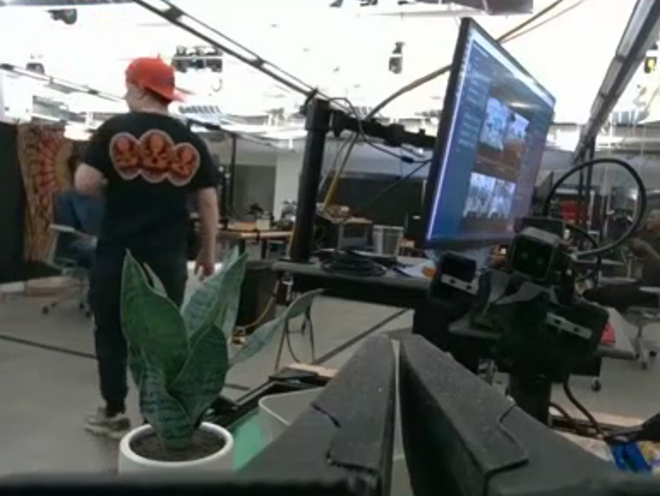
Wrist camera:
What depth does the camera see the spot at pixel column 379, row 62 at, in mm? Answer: 4992 millimetres or so.
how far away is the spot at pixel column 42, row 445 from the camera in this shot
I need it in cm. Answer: Looks like 242.9 centimetres.
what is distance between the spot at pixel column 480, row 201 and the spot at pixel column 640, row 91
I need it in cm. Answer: Close to 441.1 centimetres.
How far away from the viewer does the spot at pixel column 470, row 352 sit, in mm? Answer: Its depth is about 1112 millimetres.
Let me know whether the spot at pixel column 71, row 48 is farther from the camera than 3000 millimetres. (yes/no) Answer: Yes
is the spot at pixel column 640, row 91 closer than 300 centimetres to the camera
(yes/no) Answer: No
